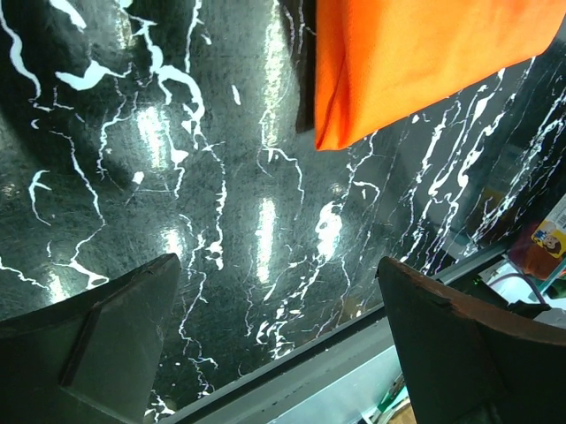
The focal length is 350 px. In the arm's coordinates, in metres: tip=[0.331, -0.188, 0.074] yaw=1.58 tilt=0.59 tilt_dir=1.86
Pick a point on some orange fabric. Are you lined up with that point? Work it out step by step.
Orange fabric: pixel (392, 56)
Going straight down, the gripper lands at: (220, 187)
Offset right in the image ≈ 0.076 m
Offset up in the image ≈ 0.066 m
Image right, in the arm's axes = (cos(yaw), sin(yaw)) = (cos(1.58), sin(1.58)) = (-0.009, 1.000)
Image up, in the arm's axes = (-sin(yaw), cos(yaw)) = (-1.000, -0.009)
Move = offset right × image right + offset up × image up = 0.076 × (-0.009, 1.000) + 0.066 × (-1.000, -0.009) = (-0.067, 0.075) m
Target = tip + move = (0.331, -0.188) + (-0.067, 0.075) = (0.264, -0.113) m
Distance to move = √((-0.067)² + 0.075²) = 0.101 m
Lined up (within 0.02 m)? 0.101 ≥ 0.02, so no
